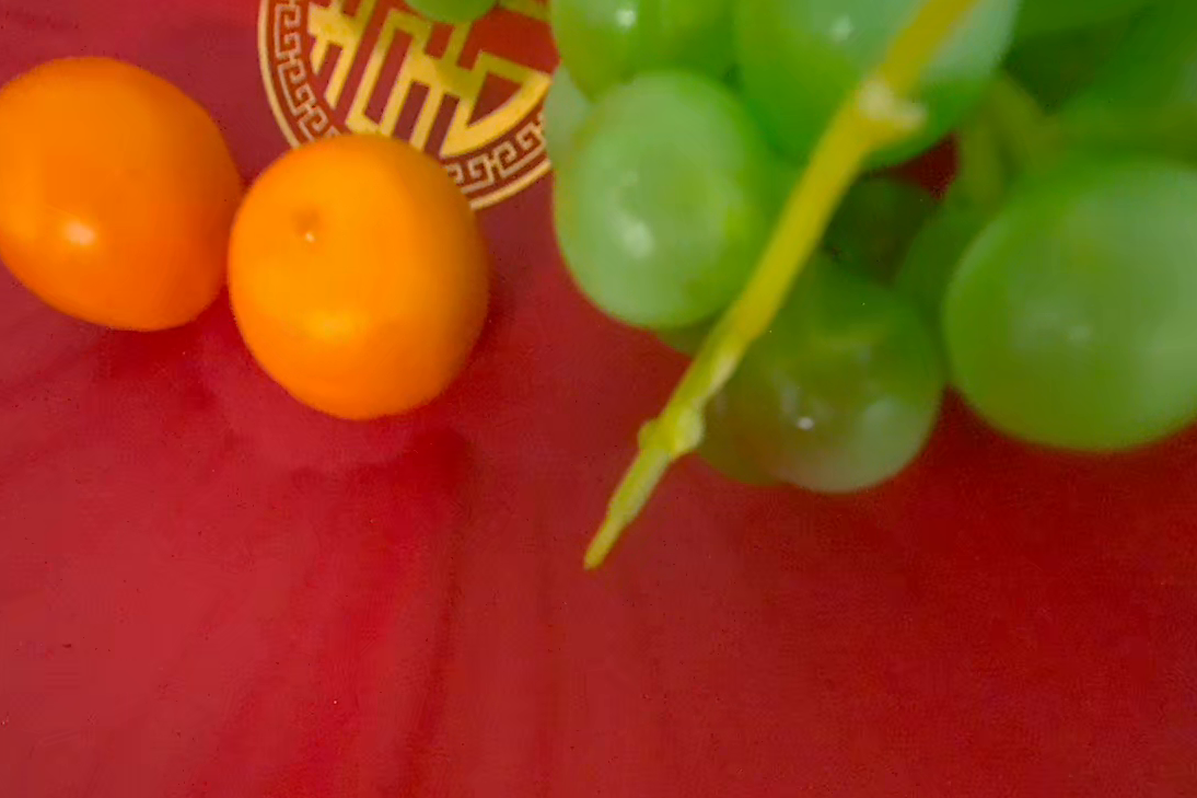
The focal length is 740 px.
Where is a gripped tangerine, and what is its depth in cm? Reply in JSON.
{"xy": [355, 256], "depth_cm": 8.4}
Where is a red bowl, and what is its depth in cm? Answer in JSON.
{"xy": [128, 726], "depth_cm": 9.0}
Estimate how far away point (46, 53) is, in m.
0.122
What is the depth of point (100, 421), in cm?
11.2
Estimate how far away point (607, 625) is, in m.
0.092
